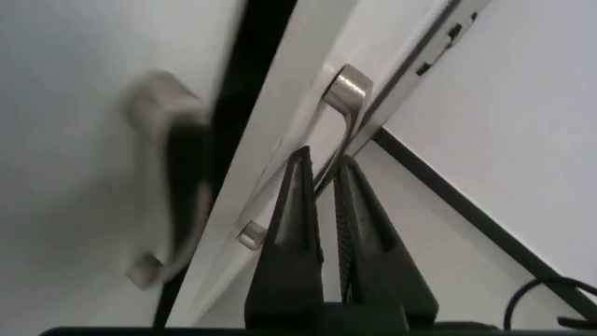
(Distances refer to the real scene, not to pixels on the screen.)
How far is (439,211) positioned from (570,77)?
527mm

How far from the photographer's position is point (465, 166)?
102.5 cm

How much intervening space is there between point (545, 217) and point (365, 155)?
608 mm

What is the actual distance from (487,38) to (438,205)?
21.95 inches

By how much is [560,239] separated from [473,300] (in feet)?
1.239

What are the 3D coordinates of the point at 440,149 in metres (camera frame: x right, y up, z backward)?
(0.500, 0.072, -1.041)

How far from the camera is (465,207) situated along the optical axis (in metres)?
1.084

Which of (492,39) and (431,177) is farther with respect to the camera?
(431,177)

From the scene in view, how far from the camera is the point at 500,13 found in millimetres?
778

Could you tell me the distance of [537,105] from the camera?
83.4 cm

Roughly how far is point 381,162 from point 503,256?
0.500 meters

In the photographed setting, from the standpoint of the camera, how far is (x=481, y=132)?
0.944 meters

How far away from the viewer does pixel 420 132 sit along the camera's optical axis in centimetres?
104.6

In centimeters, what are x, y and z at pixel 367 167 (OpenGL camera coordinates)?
(25.0, 1.2, -106.6)

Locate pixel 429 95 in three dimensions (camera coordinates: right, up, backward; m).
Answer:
(0.430, 0.241, -0.970)

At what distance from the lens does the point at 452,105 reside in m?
0.949

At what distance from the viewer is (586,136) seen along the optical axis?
81.2 centimetres

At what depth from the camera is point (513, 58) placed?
811 millimetres

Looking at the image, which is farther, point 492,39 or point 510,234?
point 510,234

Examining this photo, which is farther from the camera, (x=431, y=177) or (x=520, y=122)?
(x=431, y=177)

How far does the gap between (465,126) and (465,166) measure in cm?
14.7
